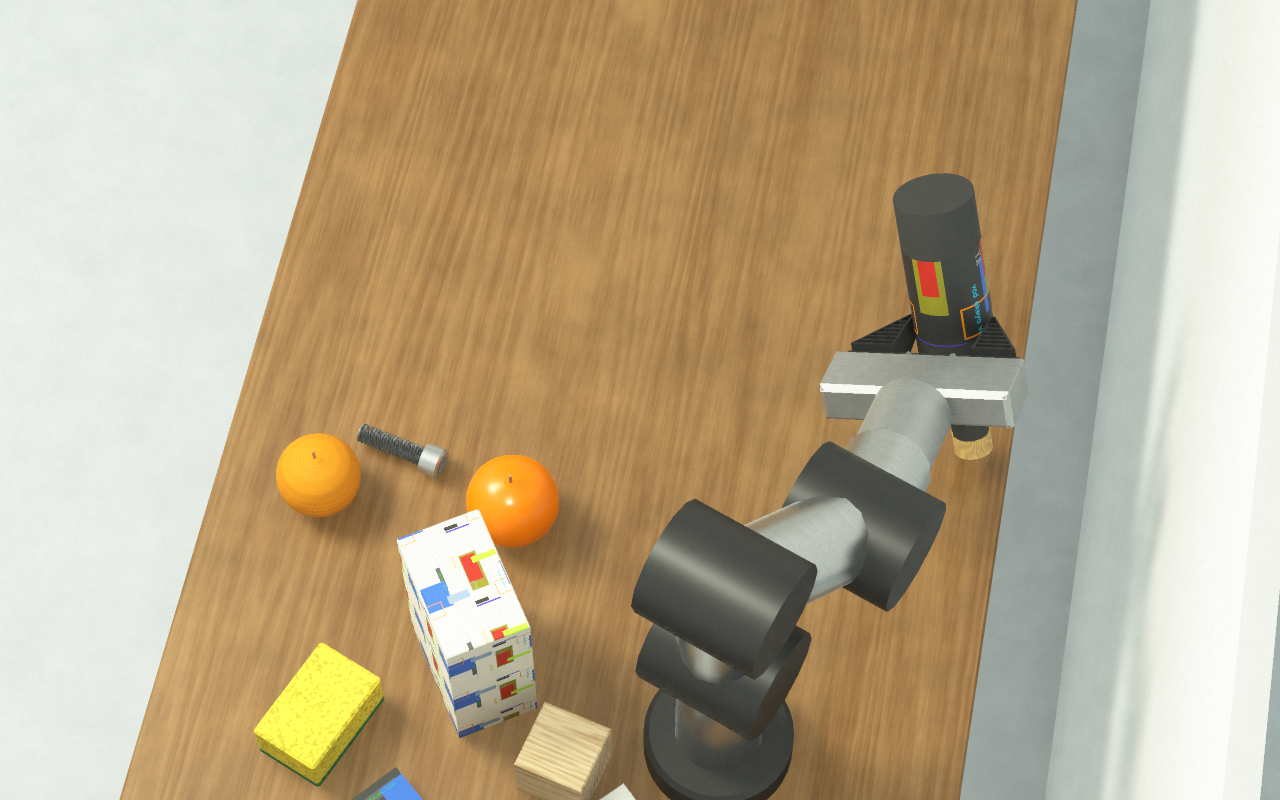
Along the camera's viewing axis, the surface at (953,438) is 2.17m out.
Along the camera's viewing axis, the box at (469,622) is 1.97m out.
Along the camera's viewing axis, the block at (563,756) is 2.03m out.
